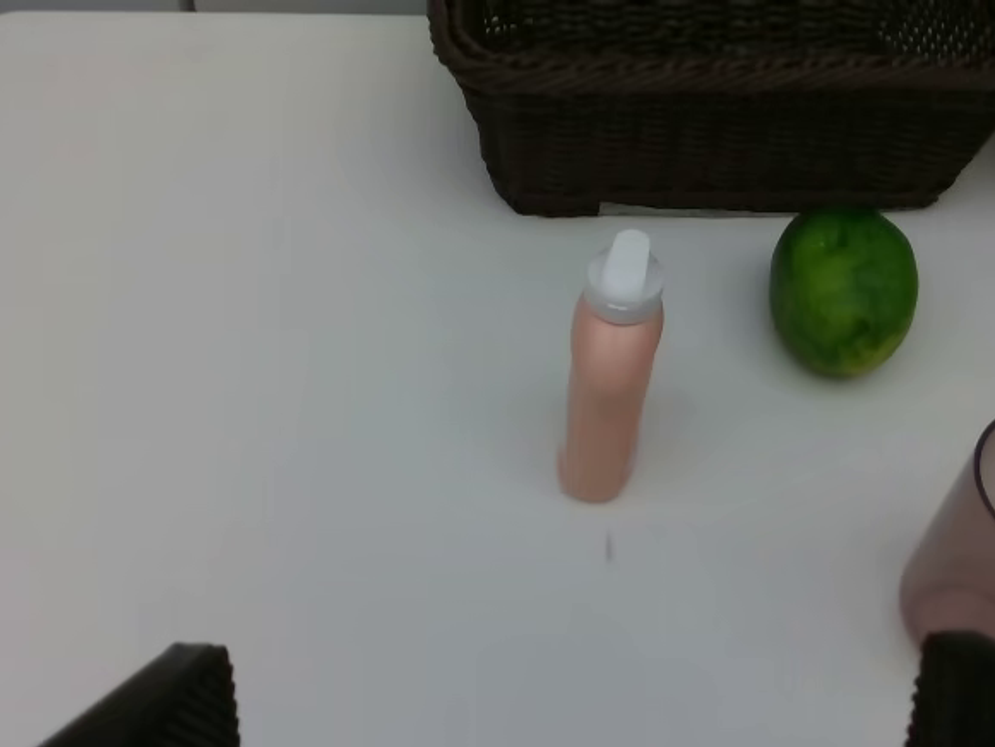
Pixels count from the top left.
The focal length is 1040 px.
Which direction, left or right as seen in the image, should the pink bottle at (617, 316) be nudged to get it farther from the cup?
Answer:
left
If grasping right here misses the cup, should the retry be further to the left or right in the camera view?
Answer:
right
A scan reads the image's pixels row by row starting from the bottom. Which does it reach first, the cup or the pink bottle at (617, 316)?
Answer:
the cup
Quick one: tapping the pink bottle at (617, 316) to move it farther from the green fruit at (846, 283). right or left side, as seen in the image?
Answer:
right
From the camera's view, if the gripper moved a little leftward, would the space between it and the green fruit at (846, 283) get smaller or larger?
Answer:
larger
